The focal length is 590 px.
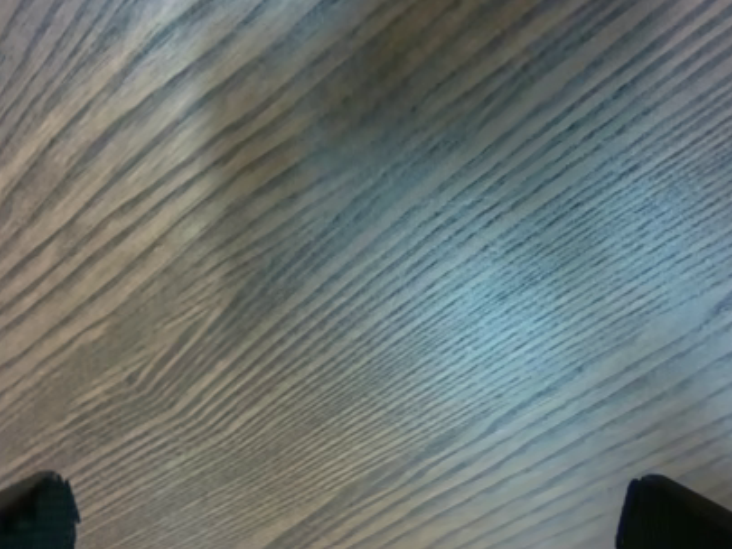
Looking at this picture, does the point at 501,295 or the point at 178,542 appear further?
the point at 178,542

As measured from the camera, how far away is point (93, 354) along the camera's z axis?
0.20 m

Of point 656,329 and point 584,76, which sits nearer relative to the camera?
point 584,76

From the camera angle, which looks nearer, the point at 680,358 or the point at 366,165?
the point at 366,165

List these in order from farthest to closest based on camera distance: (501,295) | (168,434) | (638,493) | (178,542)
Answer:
(178,542) > (168,434) > (501,295) > (638,493)

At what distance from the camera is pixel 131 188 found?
6.47 inches

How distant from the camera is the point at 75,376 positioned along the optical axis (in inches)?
8.06

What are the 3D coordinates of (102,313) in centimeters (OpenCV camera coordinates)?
(-8.7, 1.3, 18.9)

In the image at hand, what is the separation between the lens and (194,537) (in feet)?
0.83

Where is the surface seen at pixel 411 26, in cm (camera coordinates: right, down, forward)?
(1.0, -5.8, 13.8)

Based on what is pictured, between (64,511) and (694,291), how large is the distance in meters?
0.17

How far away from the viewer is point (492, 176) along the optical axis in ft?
0.51

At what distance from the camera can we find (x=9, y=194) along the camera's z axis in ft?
0.55

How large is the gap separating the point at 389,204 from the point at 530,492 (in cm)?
13.1

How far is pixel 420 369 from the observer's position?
19.3 centimetres

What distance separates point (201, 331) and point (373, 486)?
93 millimetres

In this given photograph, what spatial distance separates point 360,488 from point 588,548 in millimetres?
98

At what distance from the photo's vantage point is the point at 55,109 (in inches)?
6.04

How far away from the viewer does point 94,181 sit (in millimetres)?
164

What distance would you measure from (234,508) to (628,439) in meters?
0.15

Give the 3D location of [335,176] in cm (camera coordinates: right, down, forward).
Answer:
(-0.8, -2.7, 15.9)

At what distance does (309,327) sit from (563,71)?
10.2 cm

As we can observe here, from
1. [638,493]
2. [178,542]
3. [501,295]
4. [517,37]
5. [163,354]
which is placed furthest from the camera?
[178,542]
